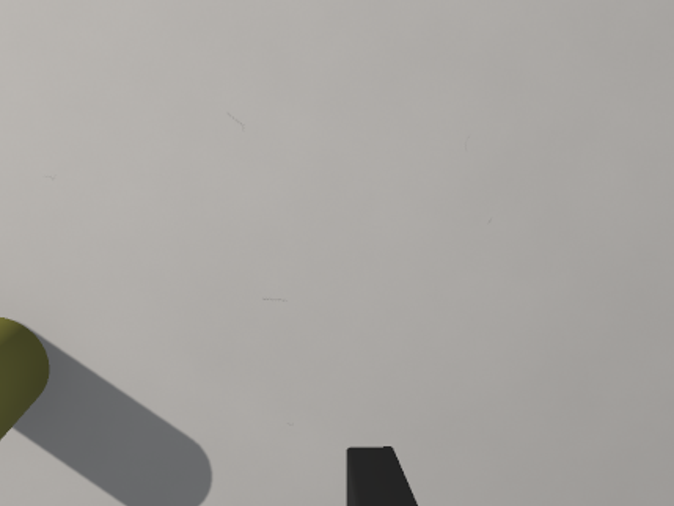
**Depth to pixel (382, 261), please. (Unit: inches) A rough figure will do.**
Roughly 8 in

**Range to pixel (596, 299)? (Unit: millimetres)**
Roughly 221 mm

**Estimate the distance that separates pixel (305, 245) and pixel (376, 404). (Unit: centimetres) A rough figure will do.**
Roughly 6 cm

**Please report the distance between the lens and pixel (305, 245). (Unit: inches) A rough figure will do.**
Roughly 8 in

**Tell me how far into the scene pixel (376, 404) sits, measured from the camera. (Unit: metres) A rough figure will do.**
Roughly 0.22 m

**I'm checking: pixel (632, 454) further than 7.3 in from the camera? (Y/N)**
Y

